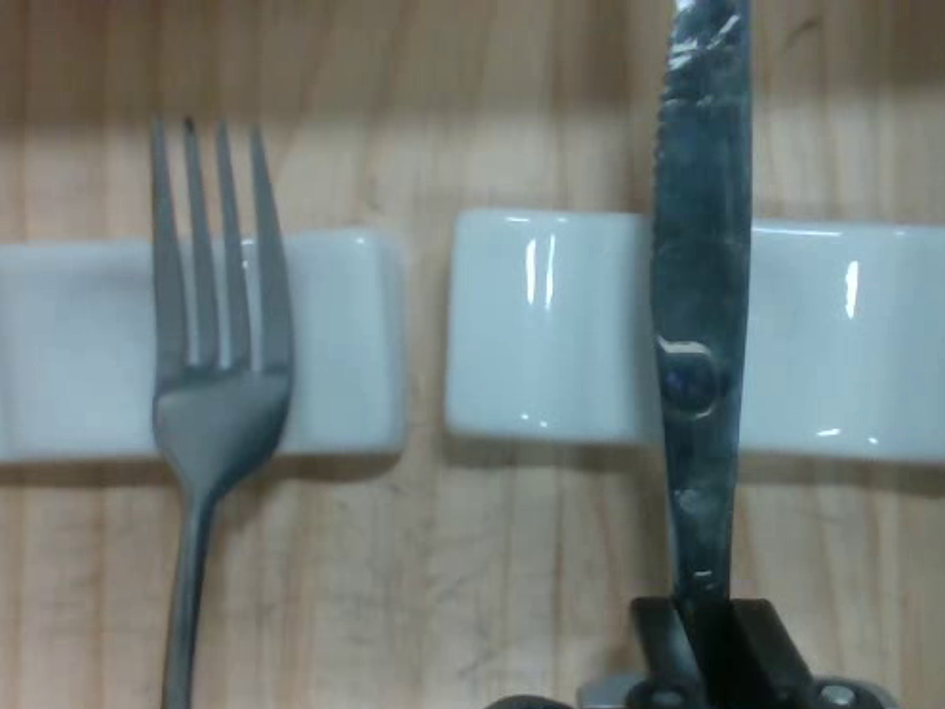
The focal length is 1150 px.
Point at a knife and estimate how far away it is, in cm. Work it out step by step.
Position in the image: (700, 220)
Opposite edges: (653, 304), (748, 307)
Size in pixels = √((748 - 653)² + (307 - 304)²) = 95 px
Actual size ≈ 1.5 cm
Depth = focal length · actual size / size in pixels = 1150 · 1.5 / 95 = 18.2 cm
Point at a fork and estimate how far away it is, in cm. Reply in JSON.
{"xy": [221, 391], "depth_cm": 23.0}
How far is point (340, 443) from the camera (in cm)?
23.2
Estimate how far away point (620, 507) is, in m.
0.241
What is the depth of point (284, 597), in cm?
24.7
